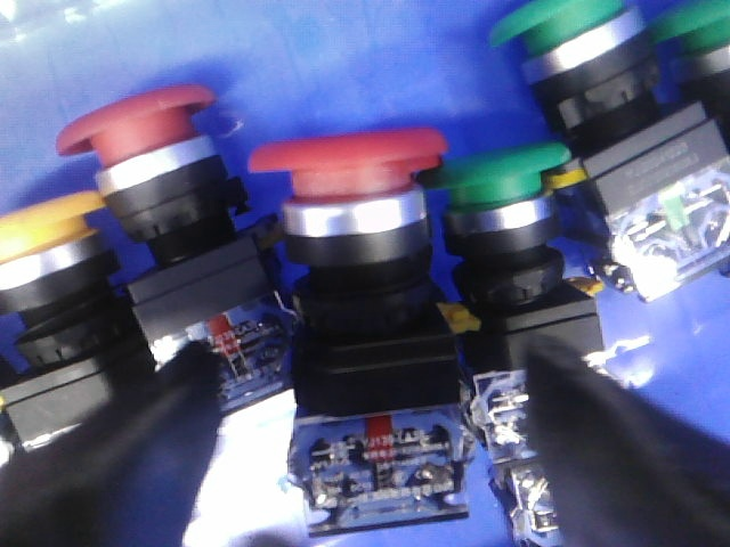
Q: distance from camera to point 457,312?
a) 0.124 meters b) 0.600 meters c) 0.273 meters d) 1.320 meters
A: a
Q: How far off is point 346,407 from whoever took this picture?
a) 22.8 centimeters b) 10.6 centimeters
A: b
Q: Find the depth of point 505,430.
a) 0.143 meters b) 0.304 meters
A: a
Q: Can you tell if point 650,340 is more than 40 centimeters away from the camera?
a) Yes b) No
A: b
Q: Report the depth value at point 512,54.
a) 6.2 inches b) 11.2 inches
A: a
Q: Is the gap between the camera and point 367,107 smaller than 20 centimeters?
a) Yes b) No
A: a
